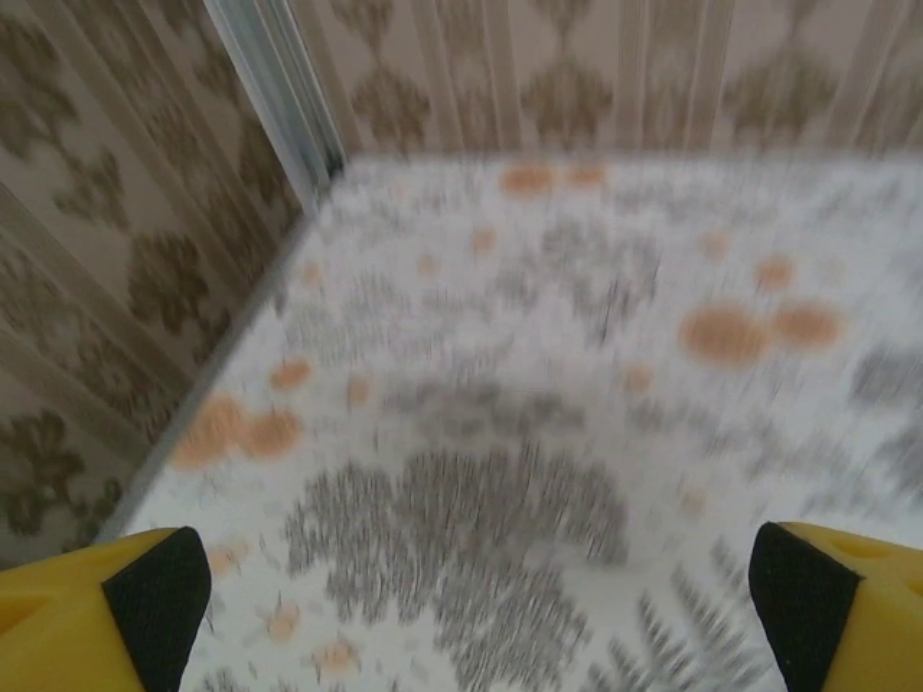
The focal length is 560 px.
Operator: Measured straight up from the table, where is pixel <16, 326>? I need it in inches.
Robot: It's 2.8 inches up.
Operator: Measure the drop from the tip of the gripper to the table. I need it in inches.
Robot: The drop is 5.8 inches.
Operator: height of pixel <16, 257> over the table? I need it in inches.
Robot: Its height is 3.7 inches.
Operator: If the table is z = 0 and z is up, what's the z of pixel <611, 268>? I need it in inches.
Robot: Its height is 0.0 inches.
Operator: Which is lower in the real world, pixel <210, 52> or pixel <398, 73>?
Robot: Pixel <398, 73> is lower.
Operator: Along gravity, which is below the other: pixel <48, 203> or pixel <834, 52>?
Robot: It's pixel <834, 52>.
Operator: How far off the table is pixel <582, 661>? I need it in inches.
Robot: Its height is 0.0 inches.
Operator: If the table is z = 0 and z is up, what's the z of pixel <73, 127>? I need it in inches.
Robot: Its height is 4.7 inches.
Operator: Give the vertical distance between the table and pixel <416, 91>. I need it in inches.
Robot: Its height is 1.4 inches.
